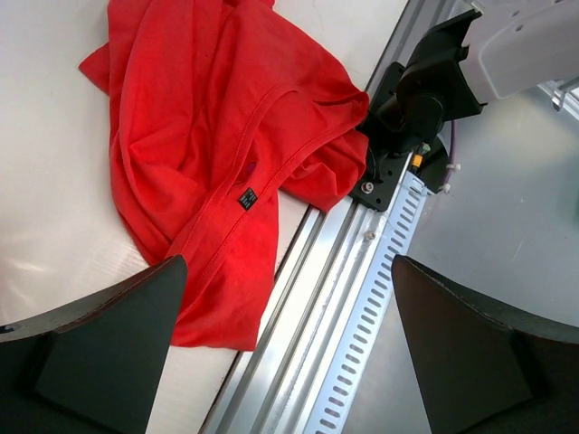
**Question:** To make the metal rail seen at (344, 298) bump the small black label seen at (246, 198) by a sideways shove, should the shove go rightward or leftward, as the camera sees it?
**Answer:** leftward

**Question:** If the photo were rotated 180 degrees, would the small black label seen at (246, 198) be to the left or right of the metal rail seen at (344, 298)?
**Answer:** right

